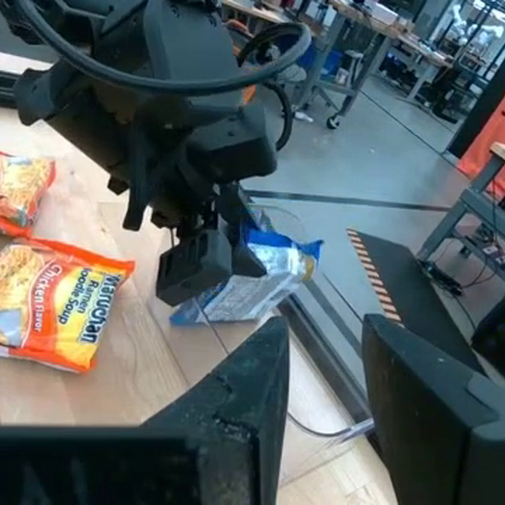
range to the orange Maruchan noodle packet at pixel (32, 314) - 13.9 in
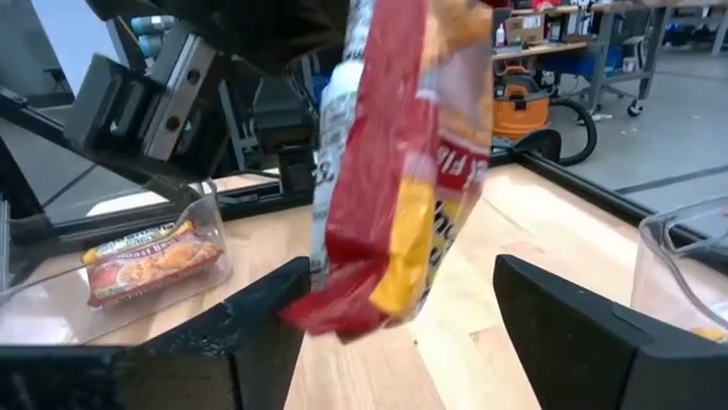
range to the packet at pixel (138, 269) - 13.3 in
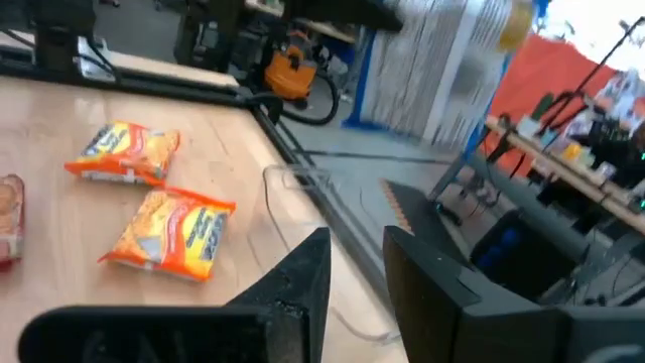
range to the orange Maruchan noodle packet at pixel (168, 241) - 14.3 in
